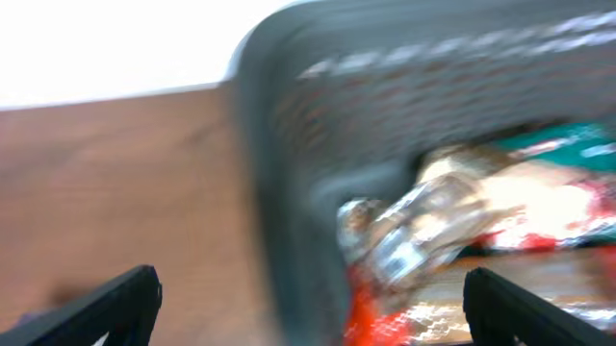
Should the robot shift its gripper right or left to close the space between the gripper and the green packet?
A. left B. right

B

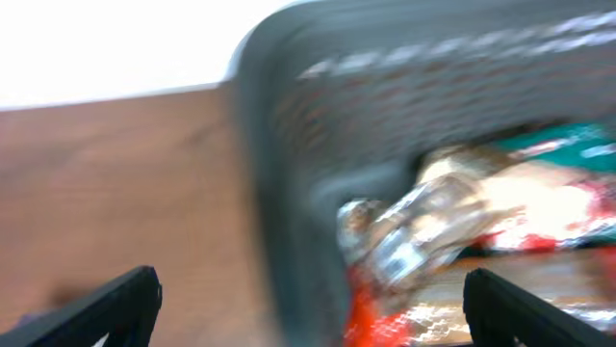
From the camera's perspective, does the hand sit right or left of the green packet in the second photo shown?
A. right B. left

B

